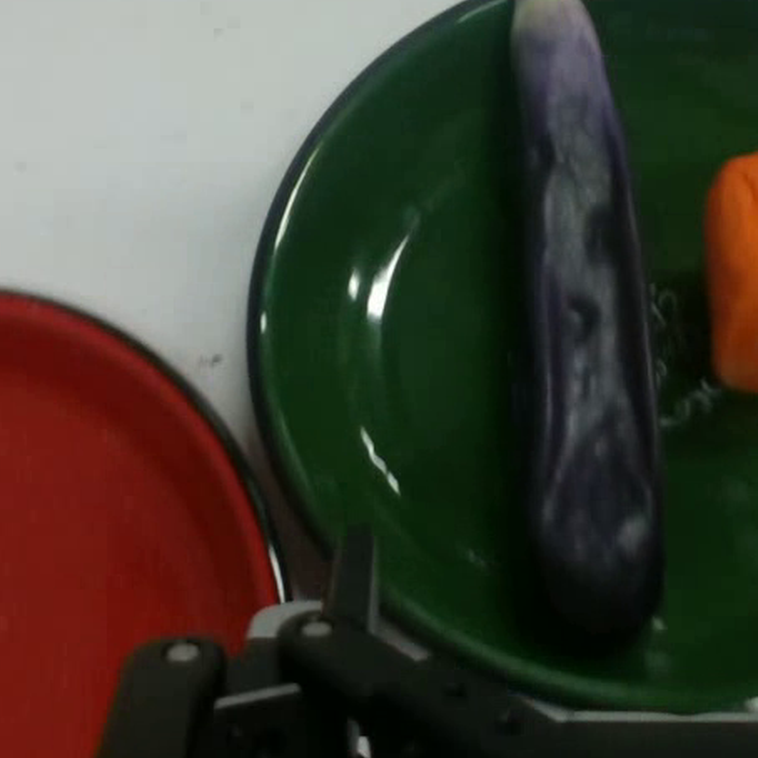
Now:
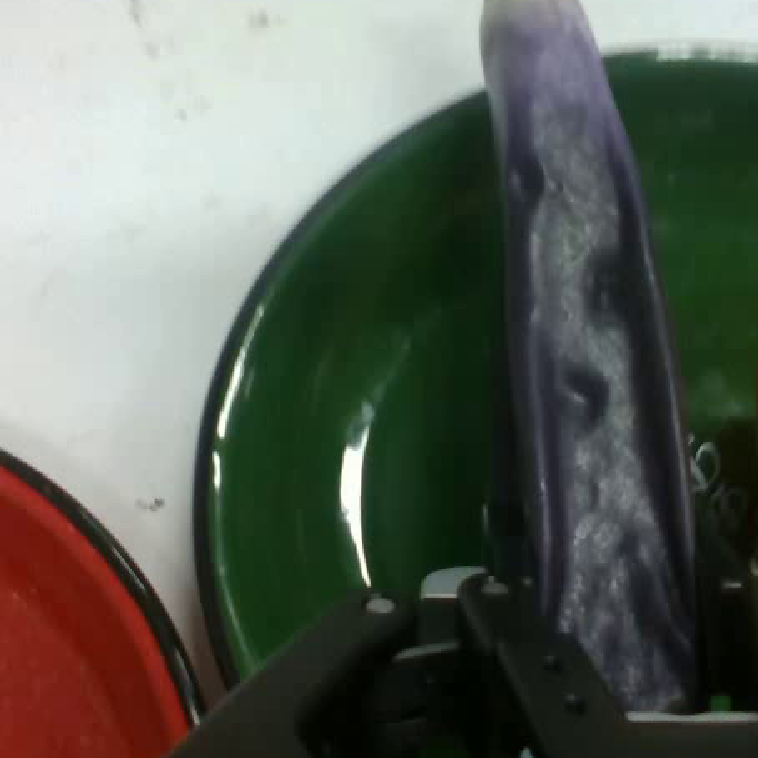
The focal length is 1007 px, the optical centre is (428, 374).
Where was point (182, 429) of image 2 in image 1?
[232, 300]
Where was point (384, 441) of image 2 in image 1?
[400, 301]
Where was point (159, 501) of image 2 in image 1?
[217, 357]
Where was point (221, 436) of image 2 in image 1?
[266, 297]
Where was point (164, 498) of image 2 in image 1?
[222, 354]
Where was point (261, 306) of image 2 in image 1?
[295, 189]
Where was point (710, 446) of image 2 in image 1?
[669, 292]
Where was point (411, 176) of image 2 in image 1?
[414, 74]
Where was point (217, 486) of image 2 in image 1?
[264, 335]
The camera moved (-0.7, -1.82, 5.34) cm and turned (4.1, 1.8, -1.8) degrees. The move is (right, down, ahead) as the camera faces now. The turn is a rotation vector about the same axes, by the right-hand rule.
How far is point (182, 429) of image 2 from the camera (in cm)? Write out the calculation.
In image 1: (232, 300)
Lens distortion: small
Corrected for the turn = (232, 300) rotated by (-4.1, -1.8, 1.8) degrees = (201, 365)
Shift in y = 365 - 429 = -64 px
Pixels from centre = 365 - 374 = -9 px
Depth = (focal length * move down - pixels from centre * move ahead) / shift = (1007 * (-1.82) - (-9) * 5.34) / (-64) = (-1832.74 - (-48.06)) / (-64) = -1784.68 / (-64) = 27.9 cm
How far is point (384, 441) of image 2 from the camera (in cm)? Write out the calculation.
In image 1: (400, 301)
Lens distortion: small
Corrected for the turn = (400, 301) rotated by (-4.1, -1.8, 1.8) degrees = (370, 372)
Shift in y = 372 - 441 = -69 px
Pixels from centre = 372 - 374 = -2 px
Depth = (focal length * move down - pixels from centre * move ahead) / shift = (1007 * (-1.82) - (-2) * 5.34) / (-69) = (-1832.74 - (-10.68)) / (-69) = -1822.06 / (-69) = 26.4 cm
